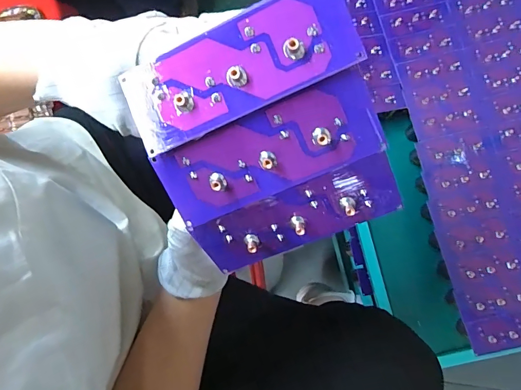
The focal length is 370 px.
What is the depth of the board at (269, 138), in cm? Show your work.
Edge pixels: (170, 198), (372, 107)
Actual size ≈ 13.5 cm
Apparent size = √((372 − 170)² + (198 − 107)²) = 222 px
Distance from the camera = focal length × actual size / apparent size = 370 × 13.5 / 222 = 22.5 cm
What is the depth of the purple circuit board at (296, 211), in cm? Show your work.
Edge pixels: (206, 252), (394, 177)
Actual size ≈ 13.5 cm
Apparent size = √((394 − 206)² + (252 − 177)²) = 202 px
Distance from the camera = focal length × actual size / apparent size = 370 × 13.5 / 202 = 24.7 cm
